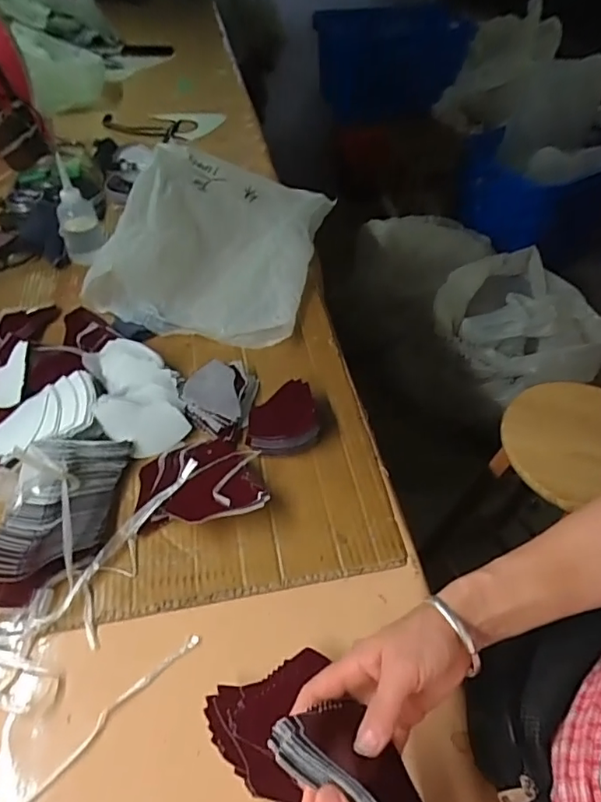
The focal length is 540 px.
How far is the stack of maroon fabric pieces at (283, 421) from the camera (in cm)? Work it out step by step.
Edges: (290, 380), (290, 453)
Physical span ≈ 9.0 cm
Span in pixels = 453 - 380 = 73 px
Distance from the camera = focal length × physical span / span in pixels = 540 × 9.0 / 73 = 66.6 cm
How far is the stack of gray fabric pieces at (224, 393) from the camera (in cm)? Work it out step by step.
Edges: (180, 394), (257, 394)
Physical span ≈ 9.8 cm
Span in pixels = 257 - 180 = 77 px
Distance from the camera = focal length × physical span / span in pixels = 540 × 9.8 / 77 = 68.7 cm
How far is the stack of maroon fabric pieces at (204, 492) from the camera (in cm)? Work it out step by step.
Edges: (136, 504), (262, 477)
Physical span ≈ 14.4 cm
Span in pixels = √((262 - 136)² + (504 - 477)²) = 129 px
Distance from the camera = focal length × physical span / span in pixels = 540 × 14.4 / 129 = 60.3 cm
